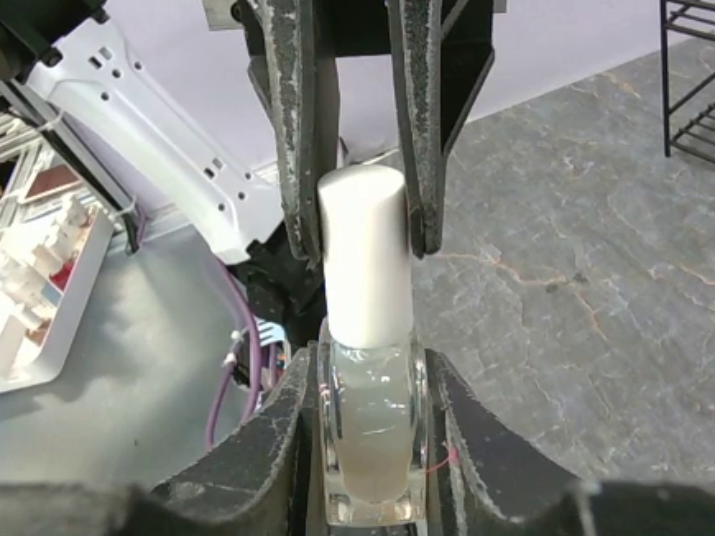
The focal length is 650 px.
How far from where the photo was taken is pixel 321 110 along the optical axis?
4.57 inches

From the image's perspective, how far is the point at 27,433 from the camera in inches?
27.75

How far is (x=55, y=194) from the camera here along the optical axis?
40.51 inches

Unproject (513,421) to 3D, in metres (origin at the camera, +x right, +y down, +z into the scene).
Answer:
(0.123, 0.120, 0.496)

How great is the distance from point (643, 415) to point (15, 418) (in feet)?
2.144

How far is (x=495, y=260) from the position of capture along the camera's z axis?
0.610 meters

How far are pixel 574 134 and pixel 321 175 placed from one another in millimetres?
632

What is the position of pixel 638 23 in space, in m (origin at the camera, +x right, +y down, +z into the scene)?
(0.345, -0.300, 0.772)

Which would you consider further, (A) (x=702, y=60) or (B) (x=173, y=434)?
(A) (x=702, y=60)

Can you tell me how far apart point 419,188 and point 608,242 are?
0.515m

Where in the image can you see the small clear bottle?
(365, 449)

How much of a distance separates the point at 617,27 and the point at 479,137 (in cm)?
23.0

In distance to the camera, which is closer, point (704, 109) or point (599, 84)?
point (704, 109)

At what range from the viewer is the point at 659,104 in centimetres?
66.6

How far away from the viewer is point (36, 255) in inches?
31.14

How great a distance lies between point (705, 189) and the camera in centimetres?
57.0

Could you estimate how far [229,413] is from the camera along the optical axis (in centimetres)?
61.3

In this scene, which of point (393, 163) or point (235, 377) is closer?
point (235, 377)
